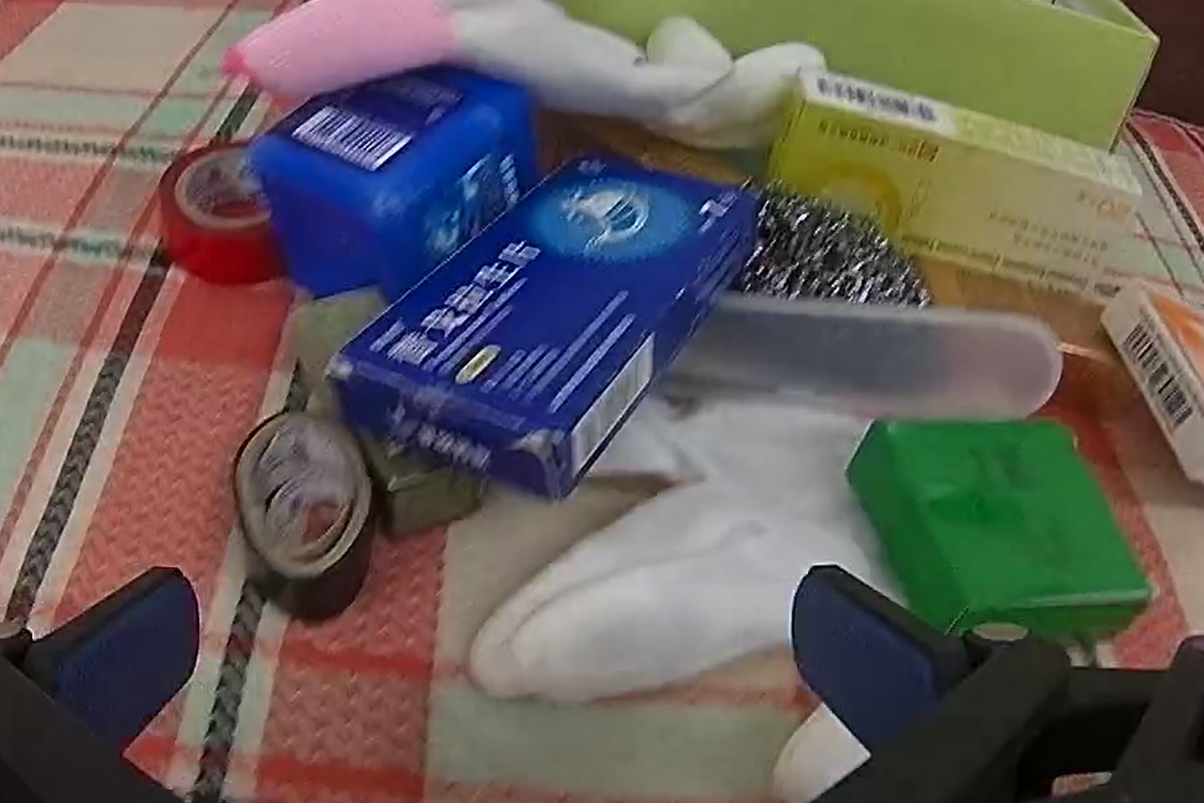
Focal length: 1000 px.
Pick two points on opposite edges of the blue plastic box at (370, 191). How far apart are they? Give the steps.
Actual size ≈ 7.0 cm
Endpoints: (273, 226), (532, 134)
Size in the image = √((532 - 273)² + (226 - 134)²) = 275 px
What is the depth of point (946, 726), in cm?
7.7
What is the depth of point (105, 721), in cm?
10.5
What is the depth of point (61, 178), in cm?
30.4
